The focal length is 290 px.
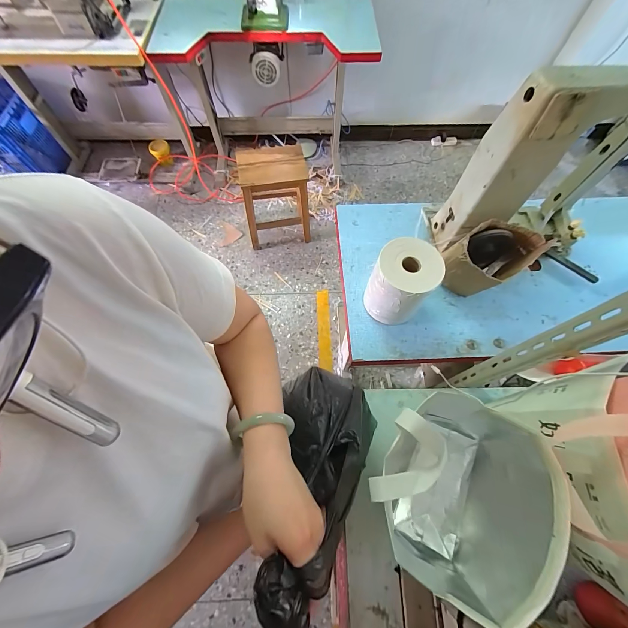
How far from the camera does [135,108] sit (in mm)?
1723

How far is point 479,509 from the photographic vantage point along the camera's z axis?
1.698ft

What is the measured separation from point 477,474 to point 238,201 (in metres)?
1.84

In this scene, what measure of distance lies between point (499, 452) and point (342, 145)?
2171mm

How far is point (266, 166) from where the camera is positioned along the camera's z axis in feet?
4.48

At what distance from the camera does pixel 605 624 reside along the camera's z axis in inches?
18.02

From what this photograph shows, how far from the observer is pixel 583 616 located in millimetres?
476

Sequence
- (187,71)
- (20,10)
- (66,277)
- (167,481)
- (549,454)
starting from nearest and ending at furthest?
(66,277), (167,481), (549,454), (20,10), (187,71)

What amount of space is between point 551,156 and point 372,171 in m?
1.72

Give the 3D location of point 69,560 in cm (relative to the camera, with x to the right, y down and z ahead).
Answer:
(-15.3, 15.5, 18.0)

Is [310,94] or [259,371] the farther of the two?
[310,94]

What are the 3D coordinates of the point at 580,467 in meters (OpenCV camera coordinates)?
(0.325, 0.187, 0.349)

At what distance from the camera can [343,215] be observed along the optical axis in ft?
2.81

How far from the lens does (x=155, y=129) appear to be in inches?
72.46

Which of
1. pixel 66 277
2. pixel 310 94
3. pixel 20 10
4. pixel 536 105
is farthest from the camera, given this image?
pixel 310 94

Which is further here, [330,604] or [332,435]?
[330,604]

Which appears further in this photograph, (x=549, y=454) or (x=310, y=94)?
(x=310, y=94)

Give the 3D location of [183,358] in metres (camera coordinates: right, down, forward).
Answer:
(-0.113, 0.039, 0.249)

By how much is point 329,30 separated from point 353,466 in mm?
2120

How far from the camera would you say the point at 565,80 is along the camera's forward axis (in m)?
0.47

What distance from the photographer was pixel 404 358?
68.0 cm

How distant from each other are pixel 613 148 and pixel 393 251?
53.5cm

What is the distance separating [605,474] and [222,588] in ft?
4.38
